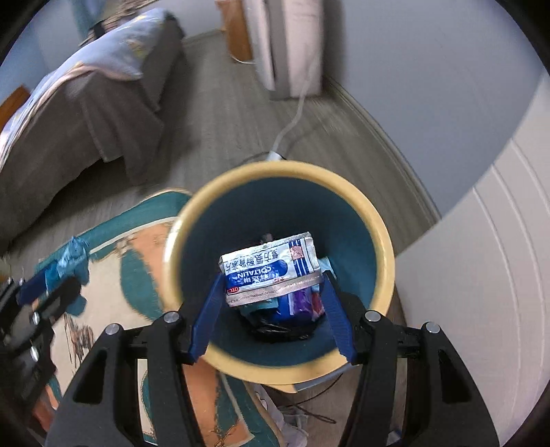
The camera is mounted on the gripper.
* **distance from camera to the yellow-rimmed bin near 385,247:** 210 millimetres.
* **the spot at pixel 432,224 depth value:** 436 millimetres.
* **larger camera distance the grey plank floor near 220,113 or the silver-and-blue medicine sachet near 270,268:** The grey plank floor.
